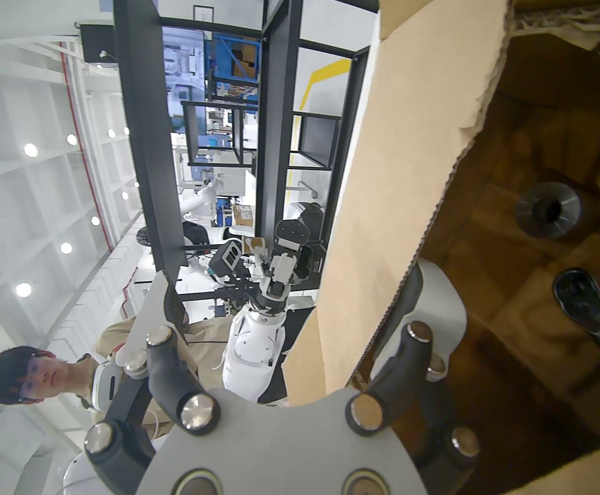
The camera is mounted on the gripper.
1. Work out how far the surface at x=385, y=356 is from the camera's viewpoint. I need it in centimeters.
The surface at x=385, y=356 sits about 7.6 centimeters away.
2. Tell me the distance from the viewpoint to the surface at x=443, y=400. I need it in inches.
Maybe 3.0 inches.
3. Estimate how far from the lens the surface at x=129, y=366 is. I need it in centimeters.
7.6 centimeters from the camera.
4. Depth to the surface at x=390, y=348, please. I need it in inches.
About 3.0 inches from the camera.
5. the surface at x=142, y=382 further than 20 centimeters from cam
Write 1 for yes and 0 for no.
0
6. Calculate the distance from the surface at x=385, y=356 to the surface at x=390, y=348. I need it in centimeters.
About 0.3 centimeters apart.
